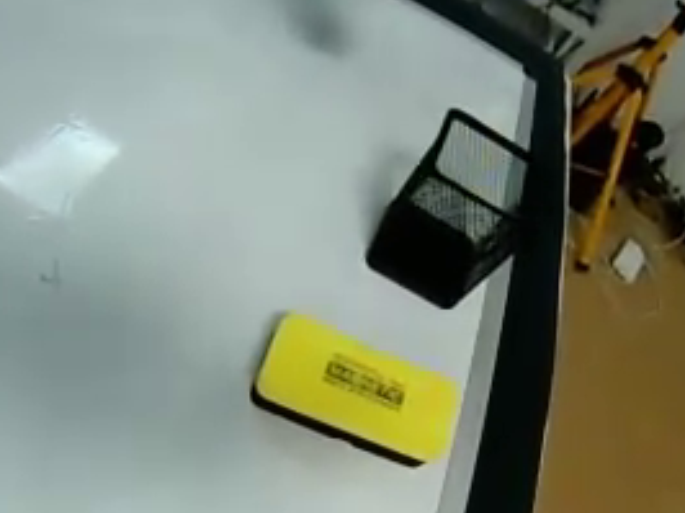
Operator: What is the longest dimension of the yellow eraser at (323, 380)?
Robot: 0.111 m.
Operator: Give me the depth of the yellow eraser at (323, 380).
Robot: 0.286 m.
